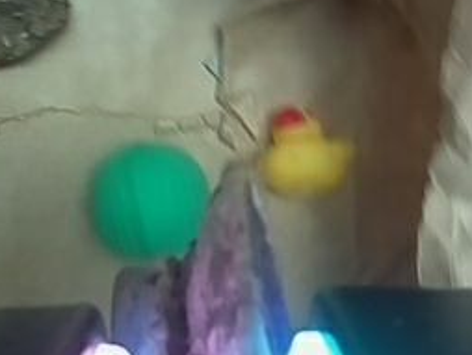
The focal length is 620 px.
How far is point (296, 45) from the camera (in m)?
0.226
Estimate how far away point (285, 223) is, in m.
0.234
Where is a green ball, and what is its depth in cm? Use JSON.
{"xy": [149, 194], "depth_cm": 19.0}
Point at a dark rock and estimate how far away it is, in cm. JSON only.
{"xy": [13, 8], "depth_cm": 18.4}
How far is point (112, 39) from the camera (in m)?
0.216
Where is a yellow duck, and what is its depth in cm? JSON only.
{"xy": [307, 164], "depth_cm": 21.0}
